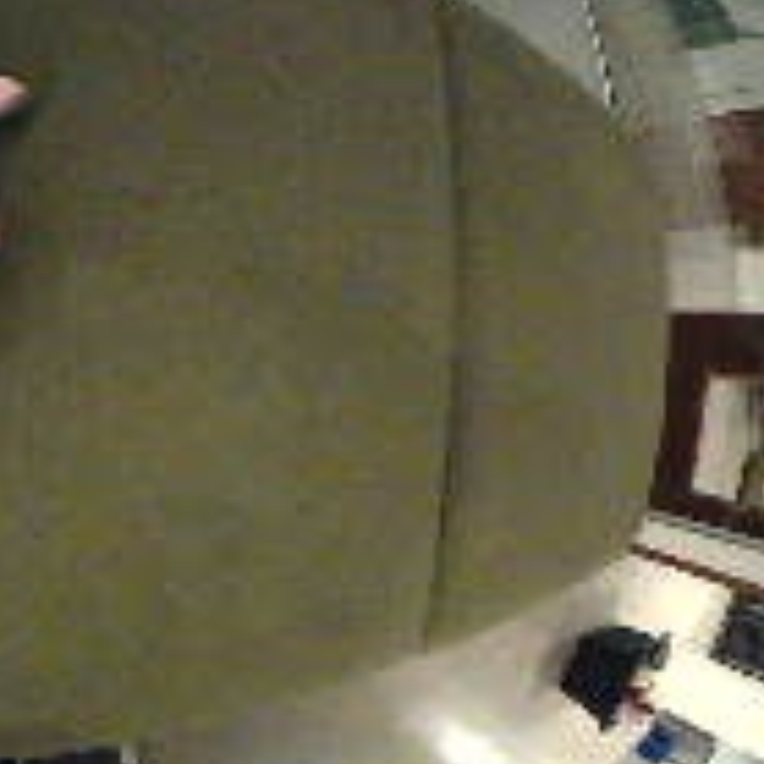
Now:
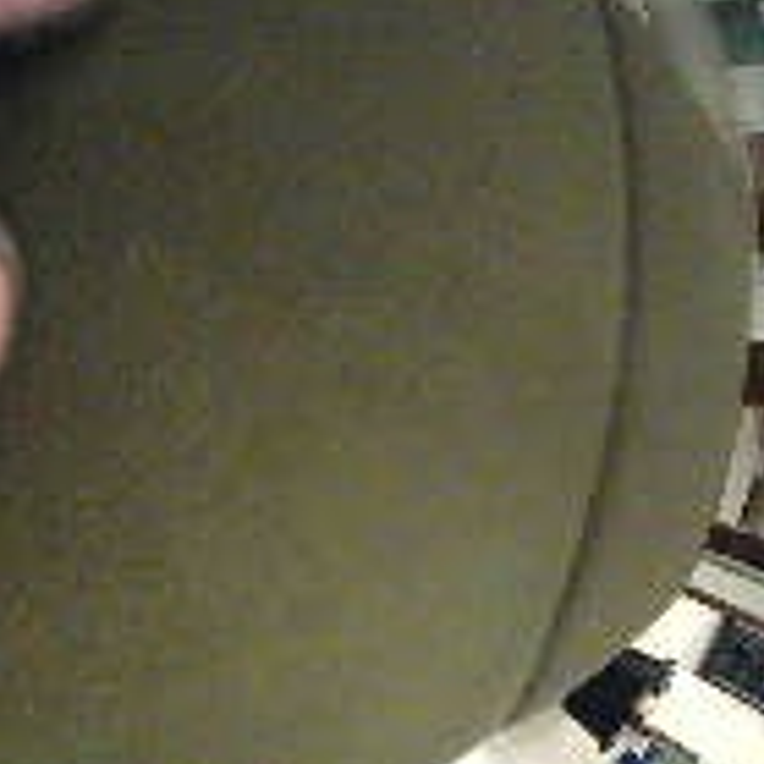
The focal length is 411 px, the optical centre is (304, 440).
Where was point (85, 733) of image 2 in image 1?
[42, 558]
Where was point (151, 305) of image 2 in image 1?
[80, 286]
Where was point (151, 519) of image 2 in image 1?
[83, 400]
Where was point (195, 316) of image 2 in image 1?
[103, 290]
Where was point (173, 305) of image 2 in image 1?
[91, 285]
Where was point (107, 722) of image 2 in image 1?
[56, 548]
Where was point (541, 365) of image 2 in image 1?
[355, 308]
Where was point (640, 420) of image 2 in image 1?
[494, 356]
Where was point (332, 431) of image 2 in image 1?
[187, 350]
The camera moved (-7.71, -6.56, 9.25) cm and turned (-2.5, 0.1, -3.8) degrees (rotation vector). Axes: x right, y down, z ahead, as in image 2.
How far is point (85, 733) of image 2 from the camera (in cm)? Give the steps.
In image 1: (42, 558)
Lens distortion: too large to triangulate
Depth ≈ 12.9 cm
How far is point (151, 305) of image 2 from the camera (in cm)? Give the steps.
In image 1: (80, 286)
Lens distortion: too large to triangulate
Depth ≈ 11.0 cm
